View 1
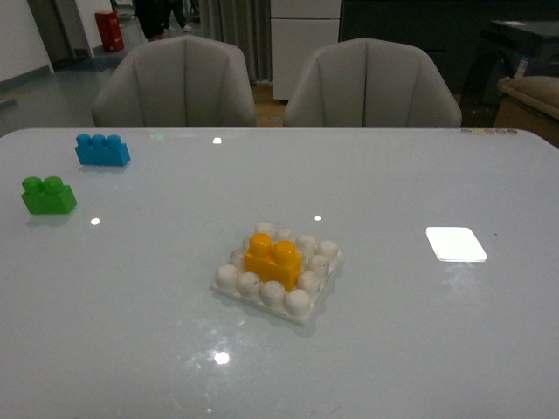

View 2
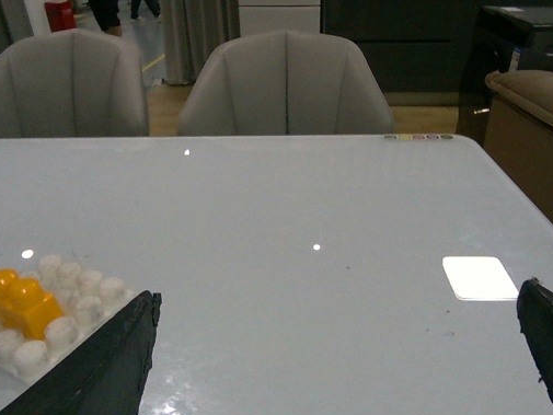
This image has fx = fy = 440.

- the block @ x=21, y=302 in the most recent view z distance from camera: 0.393 metres.
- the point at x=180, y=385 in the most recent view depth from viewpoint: 0.386 metres.
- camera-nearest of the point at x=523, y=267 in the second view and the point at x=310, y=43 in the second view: The point at x=523, y=267 in the second view.
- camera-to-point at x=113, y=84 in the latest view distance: 1.024 metres.
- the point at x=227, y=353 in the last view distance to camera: 0.416 metres.
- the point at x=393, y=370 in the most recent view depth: 0.397 metres.
